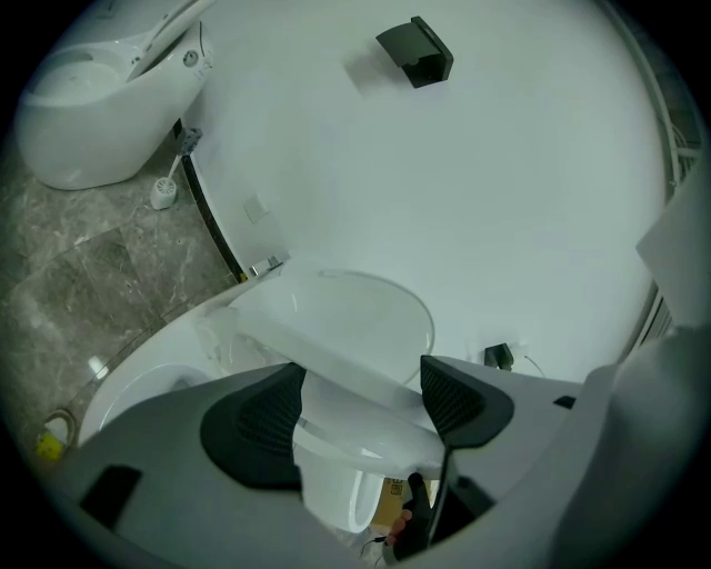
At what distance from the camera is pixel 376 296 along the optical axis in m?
0.26

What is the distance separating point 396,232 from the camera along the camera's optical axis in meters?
0.48

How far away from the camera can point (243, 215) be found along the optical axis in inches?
22.26

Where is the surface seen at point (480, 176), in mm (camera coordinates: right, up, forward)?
(328, 287, 347)

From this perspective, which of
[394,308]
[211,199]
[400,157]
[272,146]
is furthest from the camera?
[211,199]

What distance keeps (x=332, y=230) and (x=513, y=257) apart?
585mm

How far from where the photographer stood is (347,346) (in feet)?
0.94

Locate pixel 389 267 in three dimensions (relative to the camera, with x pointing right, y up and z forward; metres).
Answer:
(0.100, 0.050, 0.533)

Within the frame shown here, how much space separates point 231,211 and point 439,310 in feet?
2.97

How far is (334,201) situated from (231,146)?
493 mm

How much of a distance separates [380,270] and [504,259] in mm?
405

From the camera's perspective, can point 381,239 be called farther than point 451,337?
No

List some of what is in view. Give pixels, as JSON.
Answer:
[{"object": "toilet seat", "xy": [277, 333]}]

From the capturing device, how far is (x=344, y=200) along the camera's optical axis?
46.7 cm

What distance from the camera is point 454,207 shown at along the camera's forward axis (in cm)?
40.5

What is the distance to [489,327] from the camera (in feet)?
1.79

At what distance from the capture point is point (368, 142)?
1.240ft
